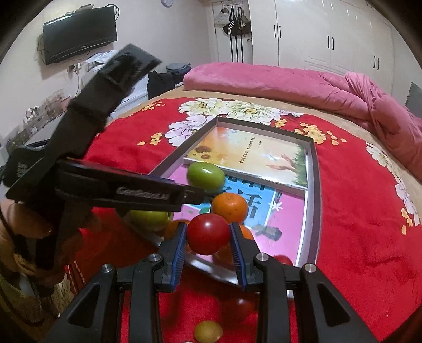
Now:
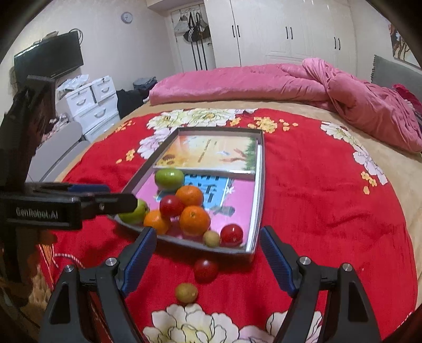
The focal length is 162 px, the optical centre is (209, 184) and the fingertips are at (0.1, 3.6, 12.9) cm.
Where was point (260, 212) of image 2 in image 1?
[314, 242]
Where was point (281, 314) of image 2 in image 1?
out of view
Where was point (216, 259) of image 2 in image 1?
[254, 298]
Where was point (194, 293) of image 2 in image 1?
[219, 336]
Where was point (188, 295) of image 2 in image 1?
[212, 338]
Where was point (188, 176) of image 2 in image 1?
[227, 178]
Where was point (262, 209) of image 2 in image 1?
[316, 239]
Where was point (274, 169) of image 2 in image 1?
[327, 189]
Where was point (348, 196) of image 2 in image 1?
[389, 234]
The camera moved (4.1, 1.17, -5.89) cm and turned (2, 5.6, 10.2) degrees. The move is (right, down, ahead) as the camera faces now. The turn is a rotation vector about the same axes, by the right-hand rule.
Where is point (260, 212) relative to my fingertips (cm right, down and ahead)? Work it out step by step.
Match in image 1: (314, 242)
Lens distortion: too large to triangulate
Depth ≈ 19.5 cm
Right of the camera ≈ 6.5 cm
Down from the camera ≈ 3.5 cm
Offset = (right, down, depth) - fingertips = (6.5, 3.5, 19.5) - (0.1, 3.6, 12.9) = (6.4, -0.1, 6.6) cm
Between the fingers? no
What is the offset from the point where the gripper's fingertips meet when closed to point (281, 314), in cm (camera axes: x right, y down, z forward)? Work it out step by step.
Match in image 1: out of view, so can't triangulate
Depth ≈ 11.7 cm
Right of the camera ≈ 7.6 cm
Down from the camera ≈ 13.9 cm
Offset = (right, down, depth) - fingertips = (7.6, 13.9, 11.7) - (0.1, 3.6, 12.9) = (7.5, 10.3, -1.2) cm
Between the fingers? no
